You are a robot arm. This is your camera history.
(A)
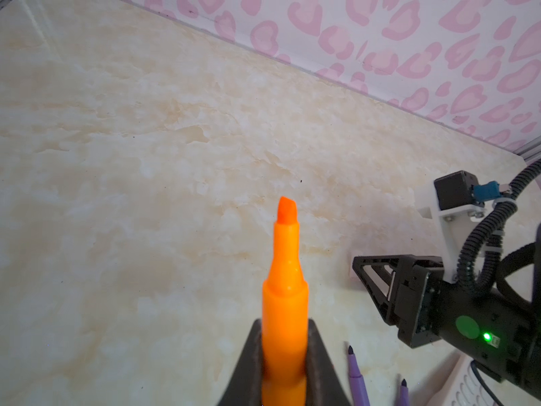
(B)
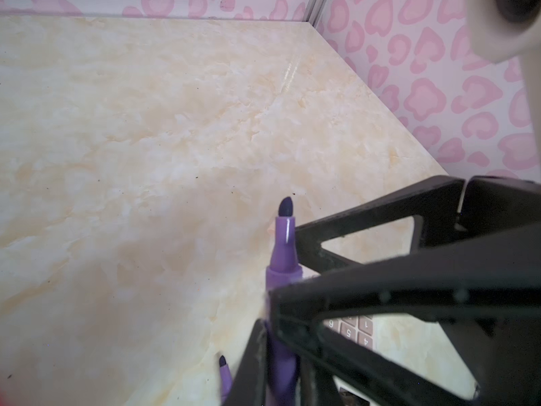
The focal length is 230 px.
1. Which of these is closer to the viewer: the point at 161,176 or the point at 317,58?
Looks like the point at 161,176.
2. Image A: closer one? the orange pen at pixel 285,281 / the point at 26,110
The orange pen at pixel 285,281, by the look of it.
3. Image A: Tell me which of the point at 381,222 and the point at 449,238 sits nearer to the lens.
The point at 449,238 is the nearer one.
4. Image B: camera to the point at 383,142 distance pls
Roughly 46.0 centimeters.
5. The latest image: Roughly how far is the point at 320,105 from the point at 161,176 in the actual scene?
Roughly 32.2 centimeters.
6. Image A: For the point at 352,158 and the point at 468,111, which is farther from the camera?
The point at 468,111 is the more distant one.
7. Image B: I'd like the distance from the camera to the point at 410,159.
The depth is 46.3 centimeters.
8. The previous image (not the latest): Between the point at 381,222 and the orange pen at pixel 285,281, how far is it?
Looks like 32.5 centimeters.
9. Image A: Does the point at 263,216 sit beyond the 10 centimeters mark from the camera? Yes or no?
yes
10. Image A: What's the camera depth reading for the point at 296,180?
About 33.7 centimeters.
